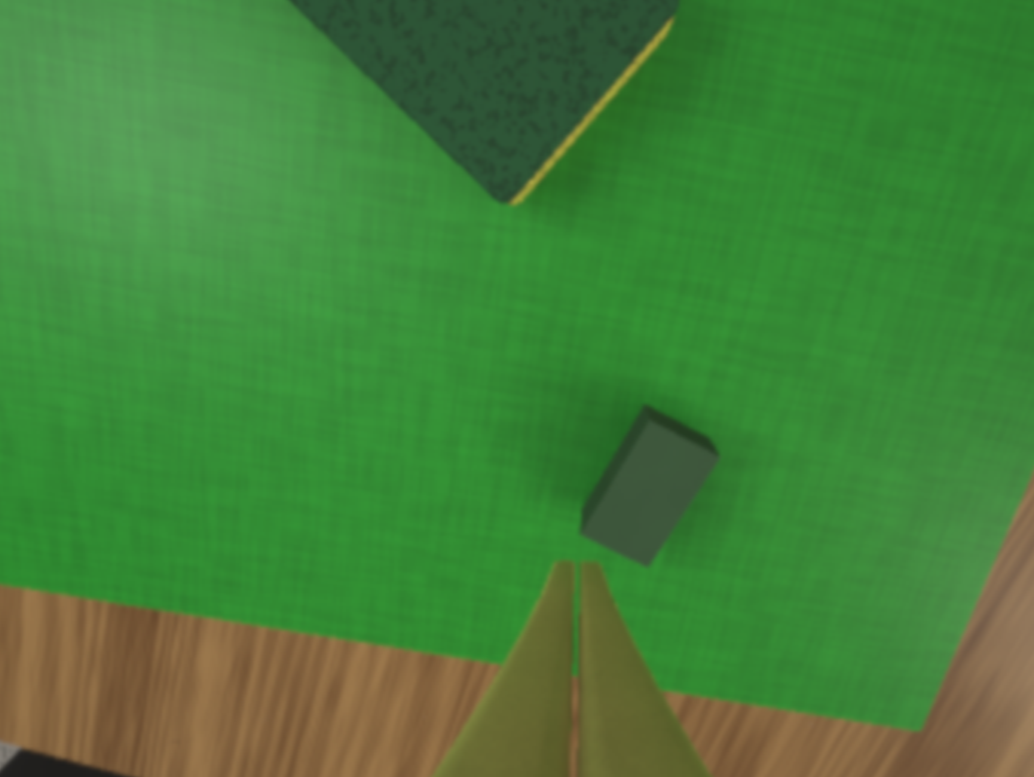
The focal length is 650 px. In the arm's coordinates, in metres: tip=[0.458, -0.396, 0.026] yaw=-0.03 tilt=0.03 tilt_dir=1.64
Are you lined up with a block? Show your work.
Block: pixel (647, 484)
Going straight down, the gripper lands at: (580, 409)
Gap right in the picture ≈ 0.022 m
Gap up in the picture ≈ -0.019 m
Picture right, in the arm's axes = (cos(yaw), sin(yaw)) = (cos(-0.03), sin(-0.03)) = (1.000, -0.030)
Picture up, in the arm's axes = (-sin(yaw), cos(yaw)) = (0.030, 1.000)
Move = gap right × picture right + gap up × picture up = 0.022 × (1.000, -0.030) + (-0.019) × (0.030, 1.000) = (0.021, -0.020) m
Target = tip + move = (0.458, -0.396) + (0.021, -0.020) = (0.479, -0.416) m
Distance to move = √(0.021² + (-0.020)²) = 0.029 m
Lined up (within 0.02 m)? 0.029 ≥ 0.02, so no
